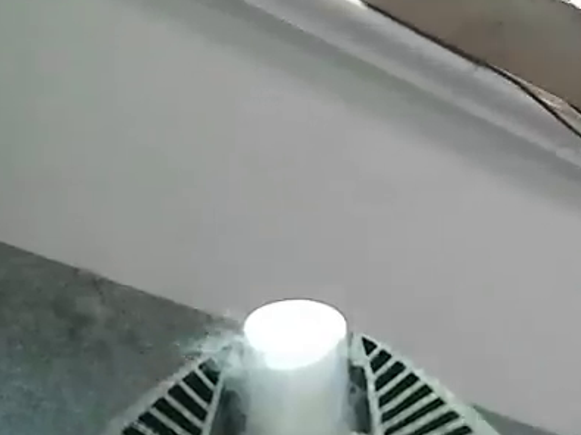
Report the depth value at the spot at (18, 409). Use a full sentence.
The spot at (18, 409) lies at roughly 39 centimetres from the camera.
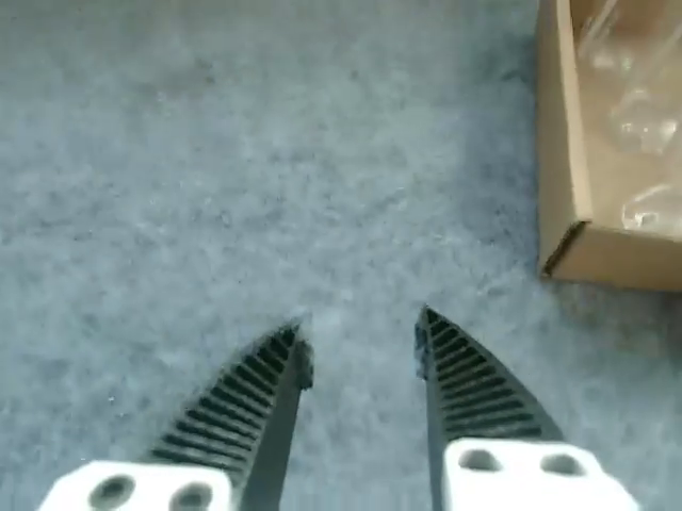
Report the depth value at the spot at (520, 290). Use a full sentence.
The spot at (520, 290) lies at roughly 18 centimetres from the camera.
